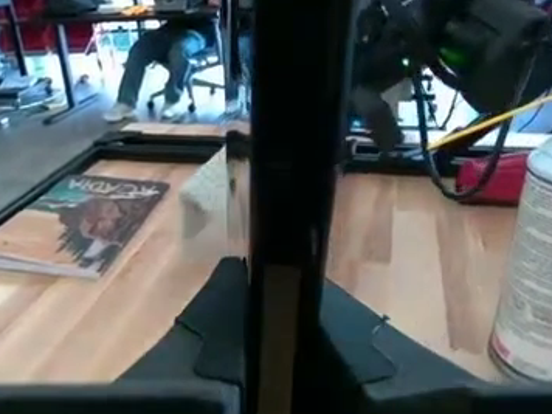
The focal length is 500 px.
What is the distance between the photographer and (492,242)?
0.54 meters

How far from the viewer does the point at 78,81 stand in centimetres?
476.9

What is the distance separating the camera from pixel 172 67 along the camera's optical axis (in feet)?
12.74

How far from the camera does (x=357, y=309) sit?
3.23 inches

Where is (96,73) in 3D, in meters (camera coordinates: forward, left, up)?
(4.779, 1.771, 1.317)

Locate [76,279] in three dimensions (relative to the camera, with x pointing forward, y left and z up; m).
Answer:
(0.496, 0.204, -0.075)

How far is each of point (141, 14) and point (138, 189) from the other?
337.7 cm

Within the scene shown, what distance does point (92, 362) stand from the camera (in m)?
0.39

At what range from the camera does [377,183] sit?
68.1 cm

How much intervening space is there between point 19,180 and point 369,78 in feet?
10.08

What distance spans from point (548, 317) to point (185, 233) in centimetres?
35.3

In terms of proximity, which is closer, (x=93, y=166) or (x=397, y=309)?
(x=397, y=309)

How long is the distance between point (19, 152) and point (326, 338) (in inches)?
153.05

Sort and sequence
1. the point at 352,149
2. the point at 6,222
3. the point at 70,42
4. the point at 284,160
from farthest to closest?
the point at 70,42 > the point at 352,149 > the point at 6,222 > the point at 284,160

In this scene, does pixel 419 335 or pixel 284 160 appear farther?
pixel 419 335

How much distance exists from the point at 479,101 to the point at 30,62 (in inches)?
208.81

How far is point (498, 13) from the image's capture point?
14.47 inches

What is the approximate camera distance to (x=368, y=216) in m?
0.60

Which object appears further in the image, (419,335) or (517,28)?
(419,335)

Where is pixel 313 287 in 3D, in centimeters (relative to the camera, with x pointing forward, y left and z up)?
(7.1, -0.5, -1.1)

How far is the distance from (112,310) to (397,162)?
1.407ft

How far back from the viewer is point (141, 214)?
0.61 metres

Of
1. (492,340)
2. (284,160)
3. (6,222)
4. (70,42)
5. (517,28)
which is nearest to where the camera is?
(284,160)
